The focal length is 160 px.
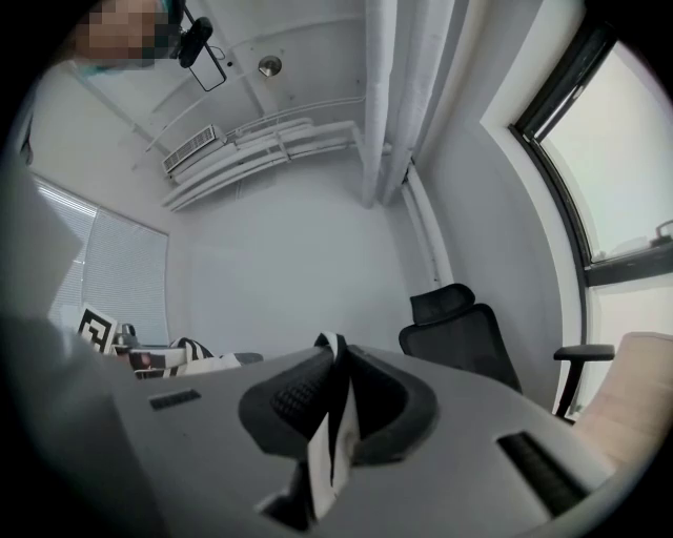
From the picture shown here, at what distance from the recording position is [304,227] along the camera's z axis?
1.710m

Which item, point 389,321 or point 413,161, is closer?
point 413,161

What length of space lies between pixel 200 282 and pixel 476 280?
116.02 inches

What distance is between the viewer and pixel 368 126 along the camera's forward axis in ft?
2.495

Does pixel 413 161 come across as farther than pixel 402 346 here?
Yes

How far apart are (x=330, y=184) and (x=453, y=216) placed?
1383 millimetres

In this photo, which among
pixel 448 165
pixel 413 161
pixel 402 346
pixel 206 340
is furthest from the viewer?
pixel 206 340

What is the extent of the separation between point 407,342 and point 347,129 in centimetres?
203.8

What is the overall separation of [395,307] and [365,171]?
1.257 metres

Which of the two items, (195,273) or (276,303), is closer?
(276,303)

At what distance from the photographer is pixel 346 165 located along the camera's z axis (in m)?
1.824

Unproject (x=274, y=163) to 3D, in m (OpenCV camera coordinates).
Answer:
(-0.780, -1.252, 1.632)

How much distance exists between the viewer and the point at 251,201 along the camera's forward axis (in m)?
1.869

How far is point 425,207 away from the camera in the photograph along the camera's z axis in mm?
1068

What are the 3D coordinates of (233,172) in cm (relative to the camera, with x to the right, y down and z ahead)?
(-131.4, -117.5, 158.5)

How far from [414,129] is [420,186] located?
44.7cm

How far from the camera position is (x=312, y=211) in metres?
1.737

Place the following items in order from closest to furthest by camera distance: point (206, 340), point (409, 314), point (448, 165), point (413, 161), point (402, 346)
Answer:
point (402, 346)
point (448, 165)
point (413, 161)
point (409, 314)
point (206, 340)

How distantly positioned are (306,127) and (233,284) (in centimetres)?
195.4

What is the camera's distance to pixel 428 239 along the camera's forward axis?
1.132 meters

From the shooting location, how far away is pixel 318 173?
1.837m

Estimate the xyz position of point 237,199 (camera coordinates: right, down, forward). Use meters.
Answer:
(-1.451, -0.965, 1.915)

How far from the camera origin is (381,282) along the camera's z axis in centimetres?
153.0
